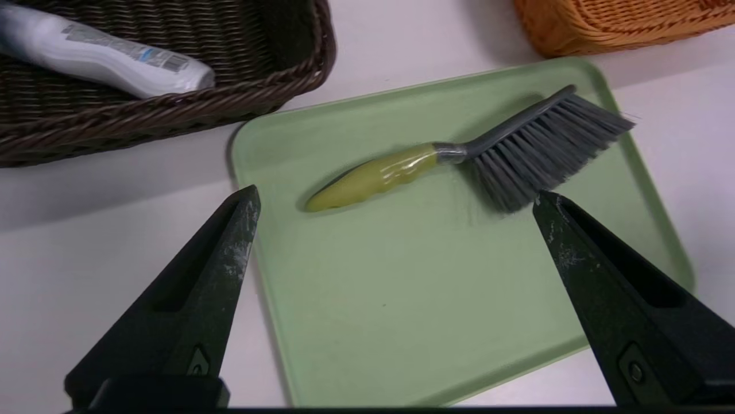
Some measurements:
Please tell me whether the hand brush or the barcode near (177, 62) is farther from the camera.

the hand brush

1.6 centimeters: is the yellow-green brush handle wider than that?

yes

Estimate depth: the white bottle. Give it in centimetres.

25.9 centimeters

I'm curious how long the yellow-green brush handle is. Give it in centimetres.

11.6 centimeters

